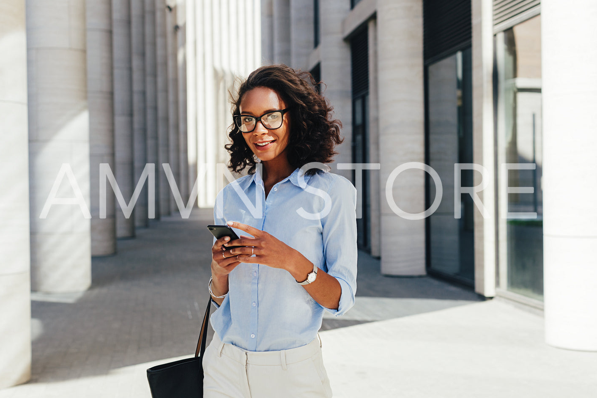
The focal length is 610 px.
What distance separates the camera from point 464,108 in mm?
10675

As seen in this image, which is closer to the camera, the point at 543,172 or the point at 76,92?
the point at 543,172

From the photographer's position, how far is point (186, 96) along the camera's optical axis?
153 ft

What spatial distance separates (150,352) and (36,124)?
5.99 m

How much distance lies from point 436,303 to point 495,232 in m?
1.42

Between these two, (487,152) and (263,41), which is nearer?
(487,152)

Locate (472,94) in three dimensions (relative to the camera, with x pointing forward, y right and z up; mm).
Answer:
(9886, 2816, 1694)

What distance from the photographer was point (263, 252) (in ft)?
5.55

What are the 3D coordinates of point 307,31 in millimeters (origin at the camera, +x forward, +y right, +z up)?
(23048, 342, 6327)

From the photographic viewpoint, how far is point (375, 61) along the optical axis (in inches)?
582

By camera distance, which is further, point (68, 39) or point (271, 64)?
point (68, 39)

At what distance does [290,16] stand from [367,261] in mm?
14986

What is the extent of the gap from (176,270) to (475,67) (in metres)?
7.68

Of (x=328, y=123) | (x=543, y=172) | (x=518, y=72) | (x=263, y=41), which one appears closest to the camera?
(x=328, y=123)

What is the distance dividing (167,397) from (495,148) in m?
8.26

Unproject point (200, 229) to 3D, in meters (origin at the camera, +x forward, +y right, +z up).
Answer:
(25.56, -4.10, -1.29)

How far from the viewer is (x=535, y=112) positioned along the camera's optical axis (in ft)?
28.0

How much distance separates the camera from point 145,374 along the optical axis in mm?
5901

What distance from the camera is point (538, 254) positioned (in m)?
8.43

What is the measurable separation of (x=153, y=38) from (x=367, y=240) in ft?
68.7

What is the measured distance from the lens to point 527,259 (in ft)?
28.6

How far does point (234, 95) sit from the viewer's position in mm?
2454

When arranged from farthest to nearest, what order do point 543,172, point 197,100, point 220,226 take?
point 197,100 > point 543,172 > point 220,226
